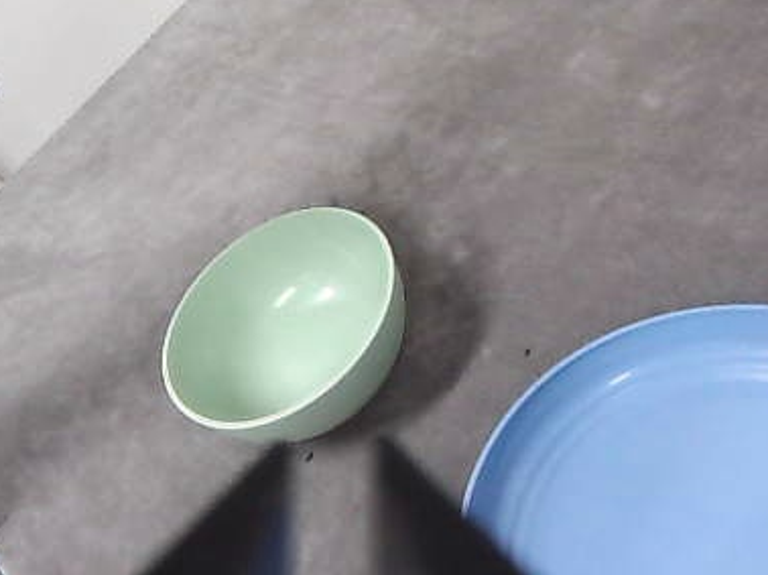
Prompt: How far would my fingertips travel in a straight line to get to the green bowl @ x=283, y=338 in m? Return JSON.
Response: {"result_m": 0.398}

Prompt: Looking down from my wrist, is the blue plate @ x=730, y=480 off to my left? Return JSON.
Response: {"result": false}

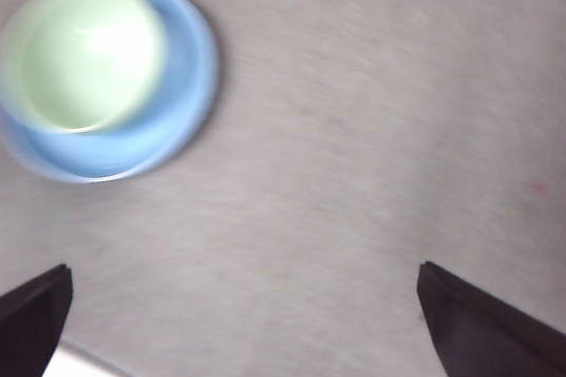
Prompt: How far would my fingertips travel in a straight line to get to the blue plate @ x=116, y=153 in m? Return JSON.
Response: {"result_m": 0.316}

